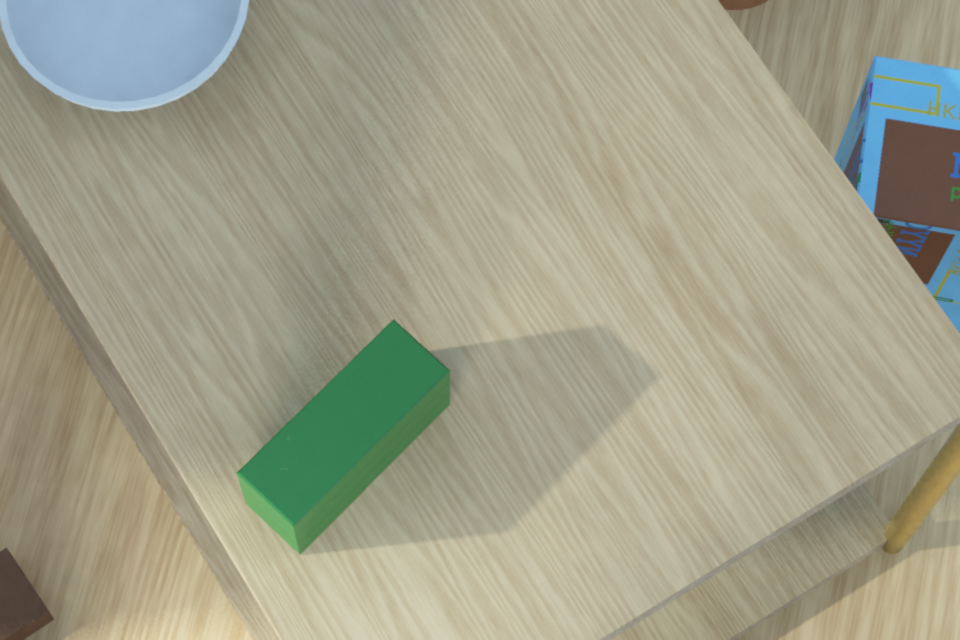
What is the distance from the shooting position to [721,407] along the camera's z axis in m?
0.90

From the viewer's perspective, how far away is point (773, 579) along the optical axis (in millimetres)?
1099

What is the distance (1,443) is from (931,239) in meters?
0.45

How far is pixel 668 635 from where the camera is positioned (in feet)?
3.58

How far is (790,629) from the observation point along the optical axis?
3.634 ft

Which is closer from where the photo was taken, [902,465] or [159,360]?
[159,360]

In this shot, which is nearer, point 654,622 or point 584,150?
point 584,150

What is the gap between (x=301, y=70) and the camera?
94.1 cm

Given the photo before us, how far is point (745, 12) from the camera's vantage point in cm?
121.1

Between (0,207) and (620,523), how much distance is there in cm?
41.2

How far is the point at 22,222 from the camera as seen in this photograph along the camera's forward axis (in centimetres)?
115.2

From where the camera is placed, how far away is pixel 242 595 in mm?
1093

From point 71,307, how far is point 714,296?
0.36 m

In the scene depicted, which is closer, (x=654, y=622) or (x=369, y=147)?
(x=369, y=147)

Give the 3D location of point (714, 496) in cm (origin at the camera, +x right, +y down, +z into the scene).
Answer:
(8.7, 6.5, 88.7)

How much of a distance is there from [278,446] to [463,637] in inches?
3.86

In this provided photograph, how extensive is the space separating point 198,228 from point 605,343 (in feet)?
0.53

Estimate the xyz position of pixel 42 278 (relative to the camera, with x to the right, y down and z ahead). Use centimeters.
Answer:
(-20.8, -2.0, 114.3)

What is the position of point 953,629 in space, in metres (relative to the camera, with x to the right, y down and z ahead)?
(0.219, 0.143, 1.109)

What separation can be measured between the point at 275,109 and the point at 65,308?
0.25 m

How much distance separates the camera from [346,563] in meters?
0.88
